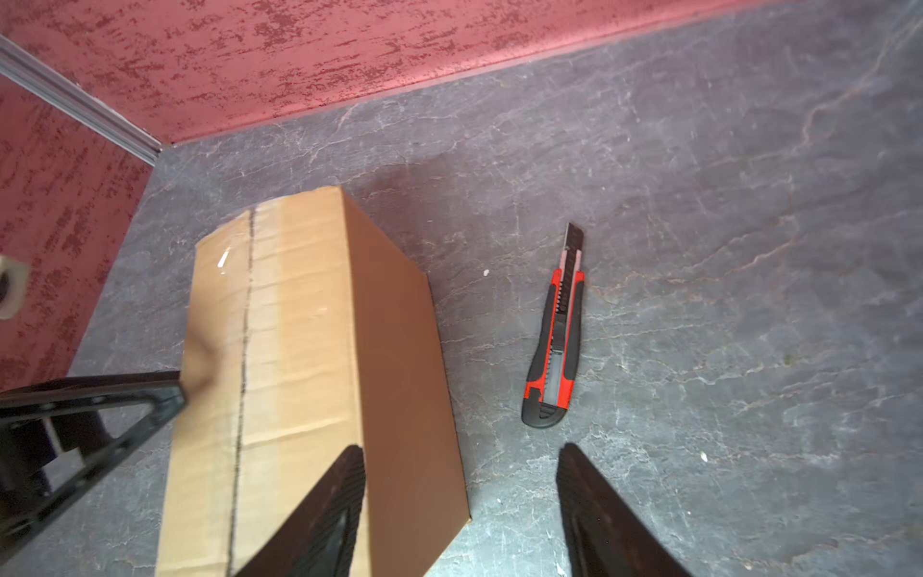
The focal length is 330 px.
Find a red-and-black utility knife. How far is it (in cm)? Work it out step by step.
Position in the image: (553, 369)
Opposite edges: (541, 427), (580, 228)
Size in pixels = √((580 - 541)² + (427 - 228)²) = 203 px
Real size ≈ 18.3 cm
Depth = focal length · real size / size in pixels = 330 · 18.3 / 203 = 29.7 cm
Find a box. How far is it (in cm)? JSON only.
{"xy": [312, 353], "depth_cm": 18.9}
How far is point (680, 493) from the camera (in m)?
0.248
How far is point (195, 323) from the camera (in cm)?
22.7
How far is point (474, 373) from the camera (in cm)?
32.3
